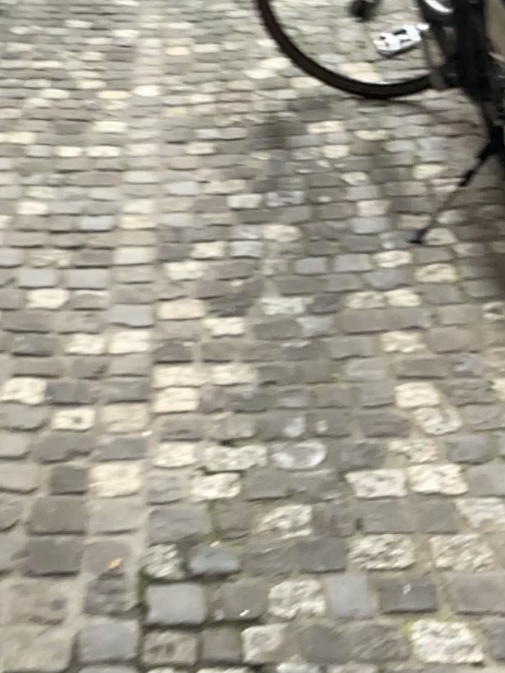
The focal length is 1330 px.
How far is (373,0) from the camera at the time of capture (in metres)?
3.90

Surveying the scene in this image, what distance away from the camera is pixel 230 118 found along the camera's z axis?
163 inches

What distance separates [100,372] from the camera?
2781mm

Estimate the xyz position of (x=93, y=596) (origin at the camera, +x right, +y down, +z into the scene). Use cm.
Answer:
(-26, 42, 215)

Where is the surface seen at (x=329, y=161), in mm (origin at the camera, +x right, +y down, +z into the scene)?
(216, -492, 3800)

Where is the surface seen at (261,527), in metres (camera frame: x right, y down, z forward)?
(0.02, 0.33, 2.31)

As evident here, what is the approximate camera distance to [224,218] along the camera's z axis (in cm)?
349

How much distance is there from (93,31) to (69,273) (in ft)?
6.54

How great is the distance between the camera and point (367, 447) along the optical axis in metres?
2.51

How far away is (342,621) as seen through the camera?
2.09 meters

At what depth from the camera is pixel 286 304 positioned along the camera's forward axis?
120 inches

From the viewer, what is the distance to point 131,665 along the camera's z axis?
2.01 meters

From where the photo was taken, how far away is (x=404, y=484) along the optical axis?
7.89ft
